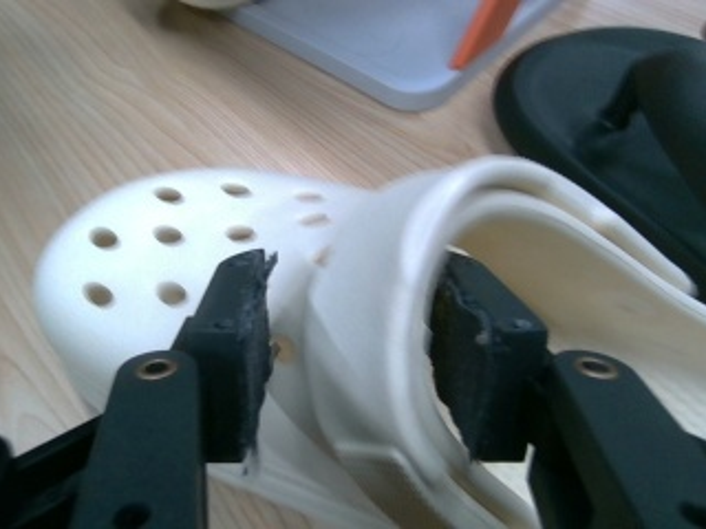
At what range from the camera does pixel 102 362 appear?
10.5 cm

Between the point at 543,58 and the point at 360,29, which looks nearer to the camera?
the point at 543,58

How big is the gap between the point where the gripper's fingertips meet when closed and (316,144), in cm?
14.8

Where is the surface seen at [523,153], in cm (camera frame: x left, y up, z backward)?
(-7.6, 5.0, -22.2)

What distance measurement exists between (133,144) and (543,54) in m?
0.212

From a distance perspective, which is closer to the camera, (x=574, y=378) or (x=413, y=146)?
(x=574, y=378)

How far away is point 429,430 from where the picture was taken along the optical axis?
0.077 m

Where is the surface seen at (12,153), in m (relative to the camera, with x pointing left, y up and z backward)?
(0.190, 0.062, -0.250)

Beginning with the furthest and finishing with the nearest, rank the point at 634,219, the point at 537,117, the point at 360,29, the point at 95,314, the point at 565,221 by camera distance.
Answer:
1. the point at 360,29
2. the point at 537,117
3. the point at 634,219
4. the point at 95,314
5. the point at 565,221

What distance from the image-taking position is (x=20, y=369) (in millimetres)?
184

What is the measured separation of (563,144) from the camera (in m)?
0.211

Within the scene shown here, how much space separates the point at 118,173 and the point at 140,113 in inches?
1.76

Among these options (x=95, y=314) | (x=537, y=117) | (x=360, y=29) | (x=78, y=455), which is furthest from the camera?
(x=360, y=29)

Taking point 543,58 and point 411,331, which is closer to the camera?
point 411,331

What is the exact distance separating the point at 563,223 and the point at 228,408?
77 mm

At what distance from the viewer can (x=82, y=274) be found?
12.9cm

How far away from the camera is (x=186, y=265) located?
0.392ft

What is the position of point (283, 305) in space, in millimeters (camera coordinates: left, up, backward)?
(14, -8, -95)

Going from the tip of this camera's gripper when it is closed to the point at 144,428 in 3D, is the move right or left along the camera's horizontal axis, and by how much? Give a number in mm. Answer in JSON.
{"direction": "left", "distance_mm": 23}

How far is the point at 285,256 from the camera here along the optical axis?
0.346ft

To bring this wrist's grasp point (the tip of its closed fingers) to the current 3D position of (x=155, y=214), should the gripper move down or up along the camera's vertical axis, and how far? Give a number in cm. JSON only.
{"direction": "up", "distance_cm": 2.2}

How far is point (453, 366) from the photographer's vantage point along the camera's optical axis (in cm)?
8.4

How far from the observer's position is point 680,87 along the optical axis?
178 millimetres

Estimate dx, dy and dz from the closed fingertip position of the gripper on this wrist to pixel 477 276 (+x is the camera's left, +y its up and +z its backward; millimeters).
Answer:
(-24, 4, 24)

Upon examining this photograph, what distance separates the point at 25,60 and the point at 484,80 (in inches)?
11.33

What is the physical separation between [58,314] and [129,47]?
23.5 cm
